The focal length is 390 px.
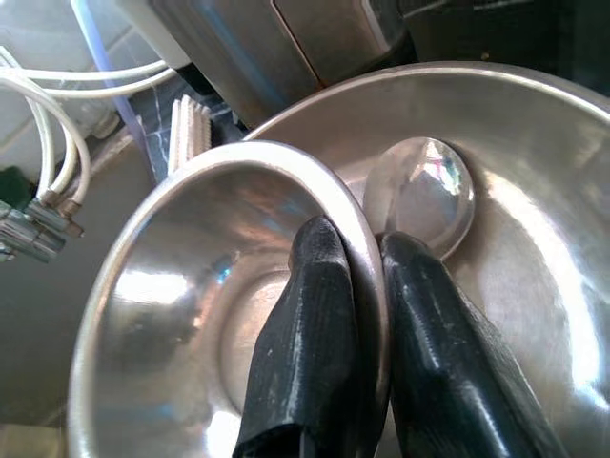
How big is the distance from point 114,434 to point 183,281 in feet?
0.183

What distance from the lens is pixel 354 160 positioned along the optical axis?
0.165m

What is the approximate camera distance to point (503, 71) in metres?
0.115

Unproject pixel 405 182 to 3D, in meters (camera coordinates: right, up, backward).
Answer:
(0.037, 0.016, -0.140)

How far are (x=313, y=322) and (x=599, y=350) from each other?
0.082 m

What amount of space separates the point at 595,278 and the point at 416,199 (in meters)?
0.057

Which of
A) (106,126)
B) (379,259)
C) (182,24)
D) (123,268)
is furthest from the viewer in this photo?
(106,126)

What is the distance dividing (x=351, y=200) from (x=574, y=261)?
6.9 centimetres

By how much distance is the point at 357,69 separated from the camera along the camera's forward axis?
8.11 inches

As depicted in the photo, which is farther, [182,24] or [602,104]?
[182,24]

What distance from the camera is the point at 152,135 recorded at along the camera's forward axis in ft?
1.026

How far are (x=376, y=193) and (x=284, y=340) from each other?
0.313 ft

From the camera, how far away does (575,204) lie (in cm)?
10.7

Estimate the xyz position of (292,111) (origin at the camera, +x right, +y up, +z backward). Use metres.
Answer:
(-0.006, 0.053, -0.174)

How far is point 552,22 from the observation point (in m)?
0.161

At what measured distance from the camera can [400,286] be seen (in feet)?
0.231

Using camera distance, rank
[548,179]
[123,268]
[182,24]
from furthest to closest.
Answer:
[182,24] > [123,268] > [548,179]

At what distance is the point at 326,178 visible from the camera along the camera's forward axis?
94mm

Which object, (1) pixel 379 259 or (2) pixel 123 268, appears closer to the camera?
(1) pixel 379 259

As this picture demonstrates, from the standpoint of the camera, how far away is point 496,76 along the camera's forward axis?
4.57 inches

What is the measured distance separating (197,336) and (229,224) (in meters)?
0.047

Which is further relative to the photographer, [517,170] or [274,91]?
[274,91]

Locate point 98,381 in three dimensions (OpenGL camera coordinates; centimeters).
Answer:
(-7.1, -5.2, -12.9)
